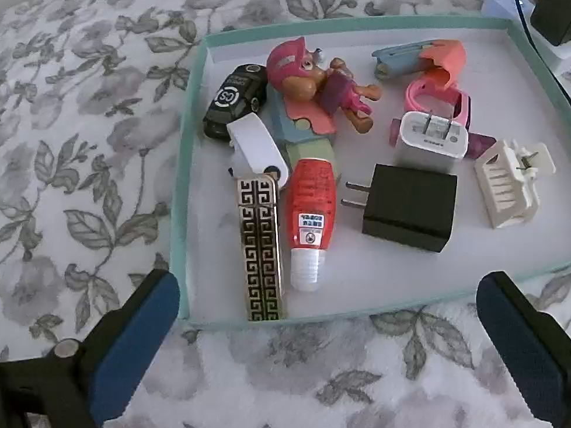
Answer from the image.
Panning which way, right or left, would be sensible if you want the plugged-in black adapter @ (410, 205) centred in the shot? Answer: right
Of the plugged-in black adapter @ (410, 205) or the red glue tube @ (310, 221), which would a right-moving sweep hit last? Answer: the plugged-in black adapter
